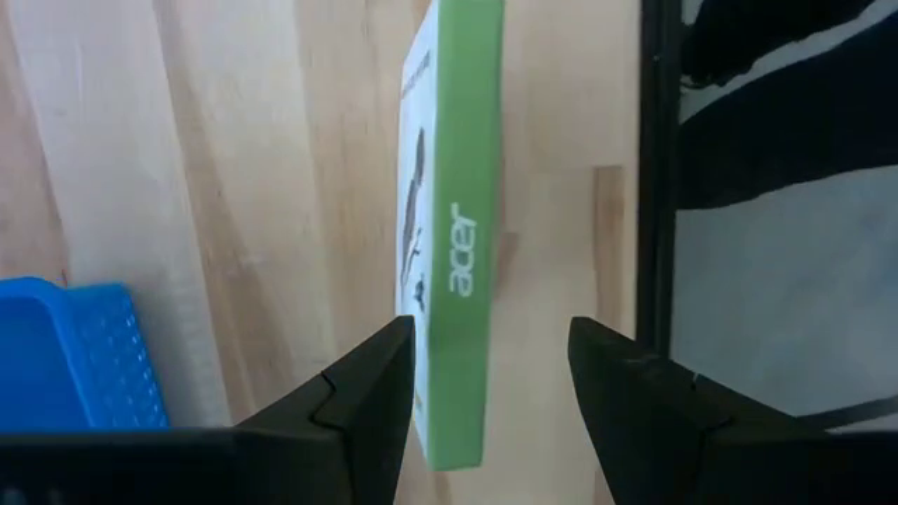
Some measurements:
how far is the flat green-and-white box at x=456, y=240 away from the gripper tips
(Unit: inches) Answer: 1.0
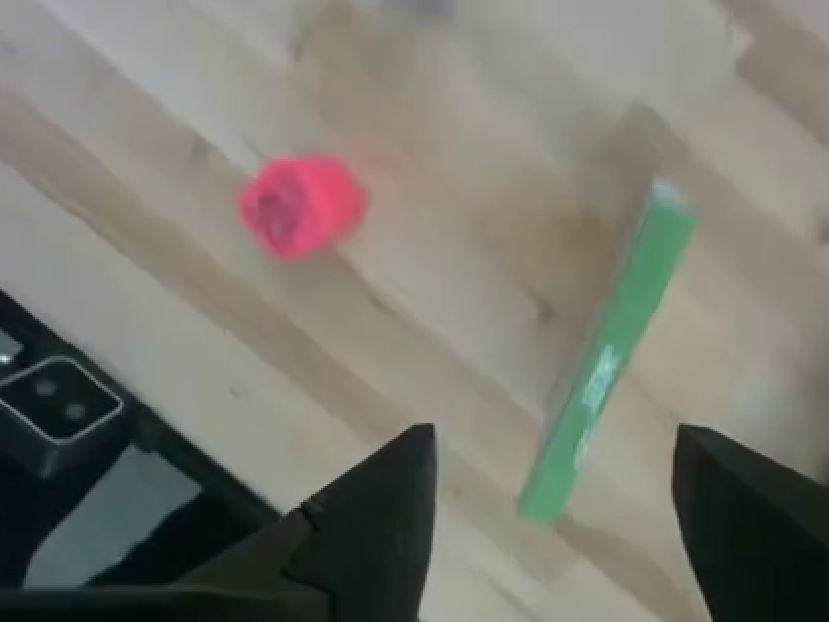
how far is the small pink block away from the gripper tips
(Unit: inches) Answer: 7.3
